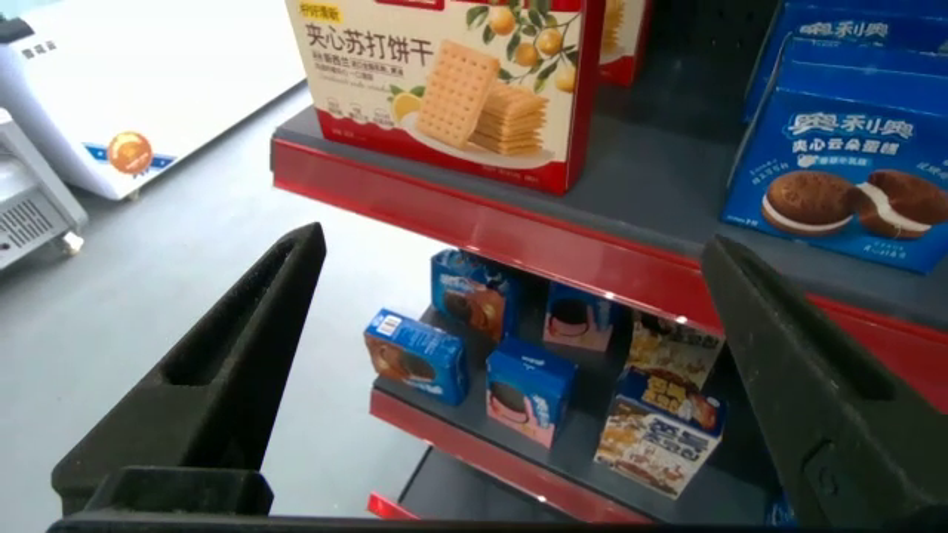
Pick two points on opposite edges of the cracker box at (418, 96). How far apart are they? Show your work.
Physical size ~ 20.7 cm
Edges: (313, 96), (594, 96)
Size in pixels = 594 - 313 = 281 px
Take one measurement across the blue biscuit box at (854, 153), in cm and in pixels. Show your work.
Physical size ~ 11.0 cm
Edges: (831, 248), (881, 49)
Size in pixels = sqrt((881 - 831)**2 + (248 - 49)**2) = 205 px
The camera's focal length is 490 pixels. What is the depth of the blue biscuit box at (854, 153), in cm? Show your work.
Depth = focal length * physical size / size in pixels = 490 * 11.0 / 205 = 26.3 cm
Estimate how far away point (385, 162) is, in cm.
37.2
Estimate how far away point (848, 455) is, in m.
0.076
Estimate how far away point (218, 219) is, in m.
1.625
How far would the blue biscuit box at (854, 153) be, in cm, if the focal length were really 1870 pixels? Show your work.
Depth = focal length * physical size / size in pixels = 1870 * 11.0 / 205 = 100.3 cm
